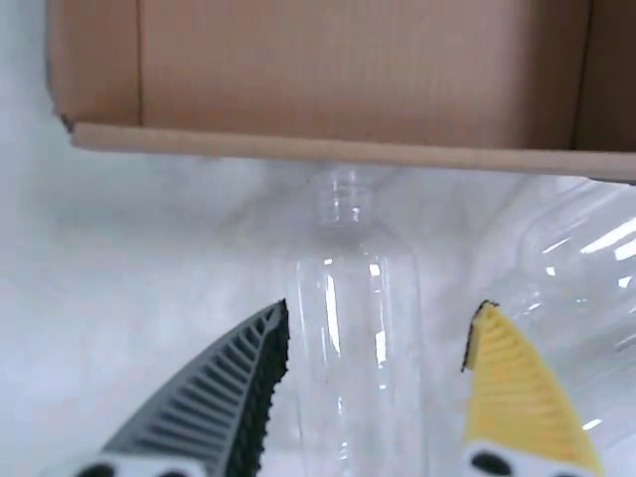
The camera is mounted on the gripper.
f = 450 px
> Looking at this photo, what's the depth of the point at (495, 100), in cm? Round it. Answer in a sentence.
From the lens, the point at (495, 100) is about 16 centimeters away.
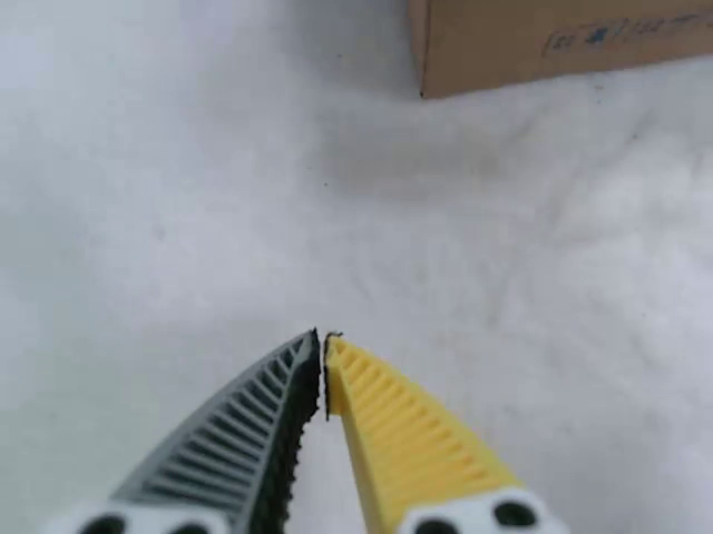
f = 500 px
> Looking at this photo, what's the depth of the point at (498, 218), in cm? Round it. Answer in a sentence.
From the lens, the point at (498, 218) is about 15 centimeters away.
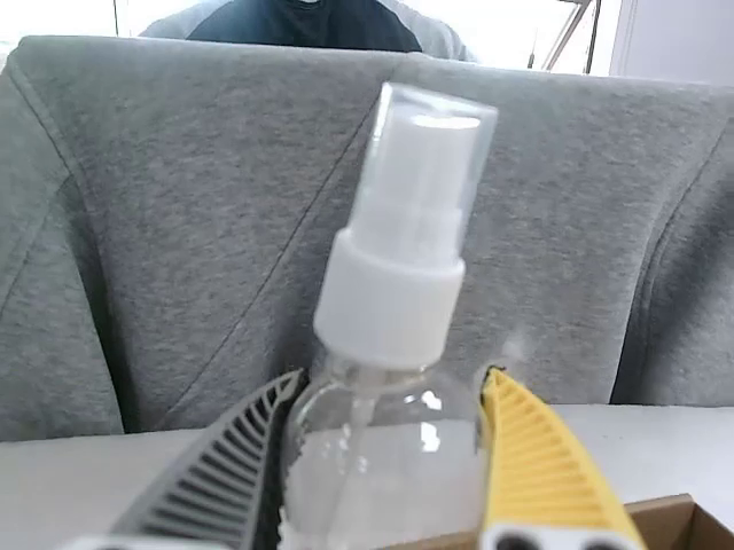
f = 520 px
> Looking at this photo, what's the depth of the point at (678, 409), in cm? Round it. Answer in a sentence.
From the lens, the point at (678, 409) is about 32 centimeters away.
